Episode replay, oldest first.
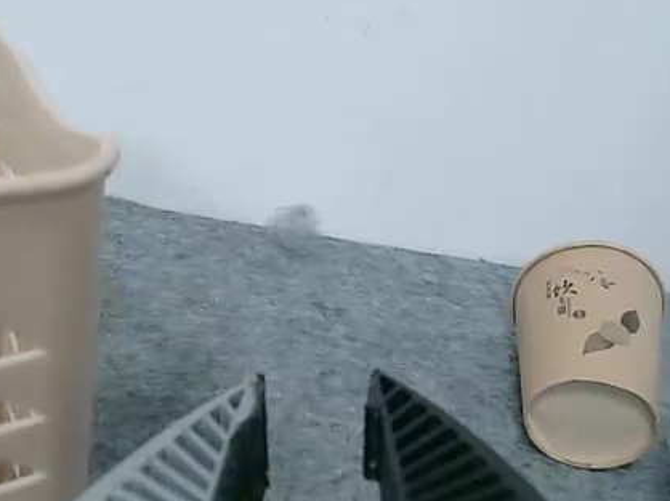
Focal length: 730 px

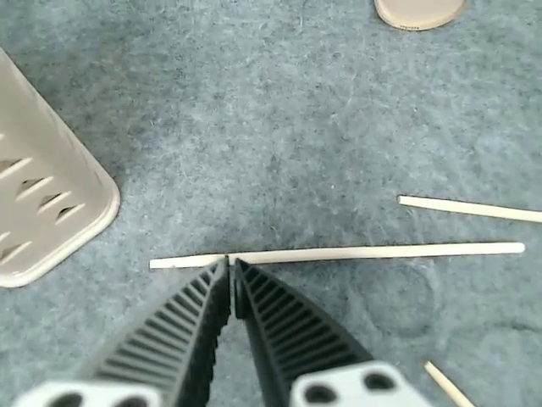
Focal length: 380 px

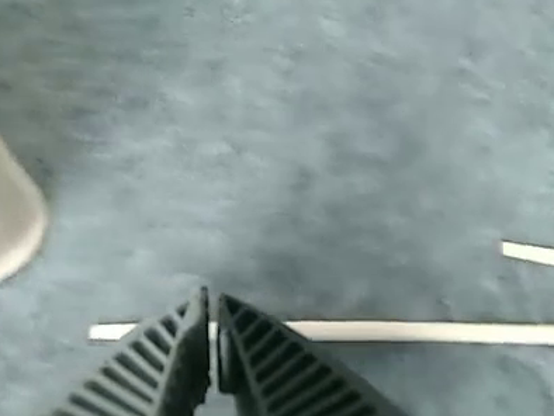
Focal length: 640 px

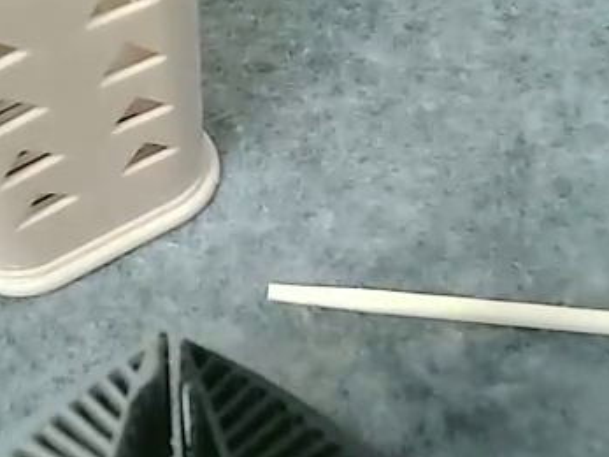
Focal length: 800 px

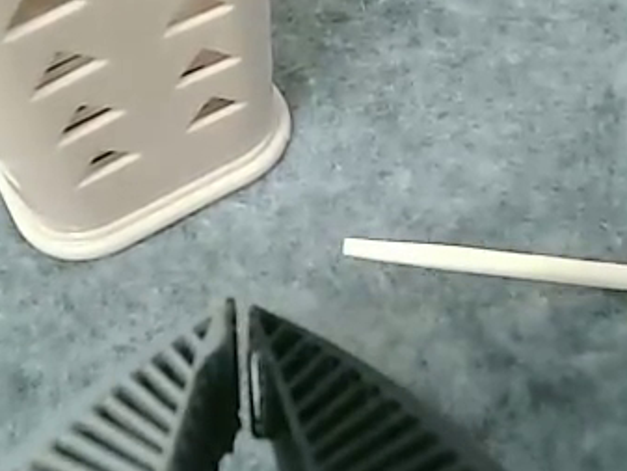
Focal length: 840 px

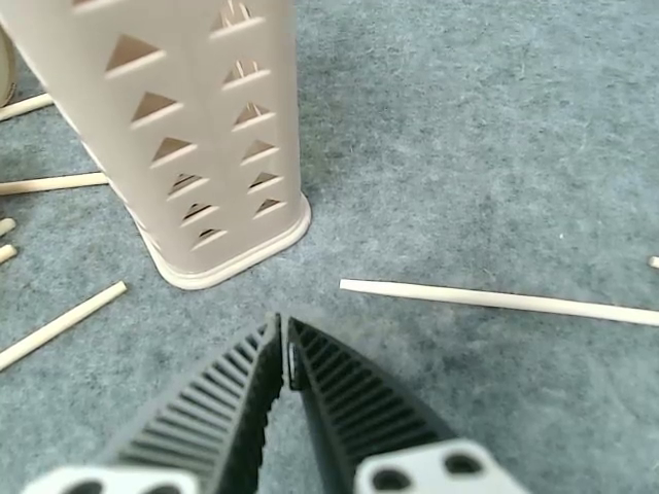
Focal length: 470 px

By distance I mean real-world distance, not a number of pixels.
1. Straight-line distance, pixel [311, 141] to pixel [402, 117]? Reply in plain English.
4.4 centimeters or so.
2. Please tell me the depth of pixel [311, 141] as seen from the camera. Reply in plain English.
I'd say 21.5 centimeters.
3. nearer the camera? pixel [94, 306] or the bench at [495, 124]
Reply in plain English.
Closer: pixel [94, 306]
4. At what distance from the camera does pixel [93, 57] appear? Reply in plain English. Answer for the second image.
Around 19.5 centimeters.
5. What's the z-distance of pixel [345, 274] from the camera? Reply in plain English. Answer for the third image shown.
Approximately 17.9 centimeters.
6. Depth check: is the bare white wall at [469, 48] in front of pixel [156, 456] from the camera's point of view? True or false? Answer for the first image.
False
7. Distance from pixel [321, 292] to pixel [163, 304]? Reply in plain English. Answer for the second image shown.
I'd say 10.1 centimeters.
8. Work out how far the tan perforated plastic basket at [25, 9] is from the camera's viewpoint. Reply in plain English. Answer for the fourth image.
Around 11.7 centimeters.
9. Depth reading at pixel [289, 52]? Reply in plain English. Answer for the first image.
Roughly 36.3 centimeters.
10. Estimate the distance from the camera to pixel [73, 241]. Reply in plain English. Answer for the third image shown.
About 17.7 centimeters from the camera.
